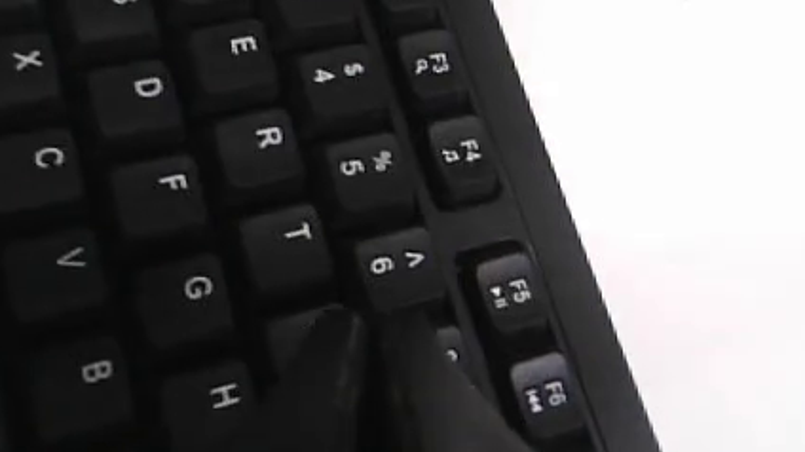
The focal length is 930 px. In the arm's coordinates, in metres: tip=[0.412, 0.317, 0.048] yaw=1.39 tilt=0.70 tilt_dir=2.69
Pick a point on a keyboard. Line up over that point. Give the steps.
Keyboard: pixel (135, 78)
Spot straight below the gripper: (309, 436)
Gap right in the picture: about -0.035 m
Gap up in the picture: about 0.062 m
Picture right, in the arm's axes = (cos(yaw), sin(yaw)) = (cos(1.39), sin(1.39)) = (0.180, 0.984)
Picture up, in the arm's axes = (-sin(yaw), cos(yaw)) = (-0.984, 0.180)
Move = gap right * picture right + gap up * picture up = -0.035 * (0.180, 0.984) + 0.062 * (-0.984, 0.180) = (-0.067, -0.023) m
Target = tip + move = (0.412, 0.317) + (-0.067, -0.023) = (0.345, 0.294) m
Distance to move = sqrt((-0.067)^2 + (-0.023)^2) = 0.071 m
Lined up to begin with (within 0.02 m)? 0.071 >= 0.02, so no
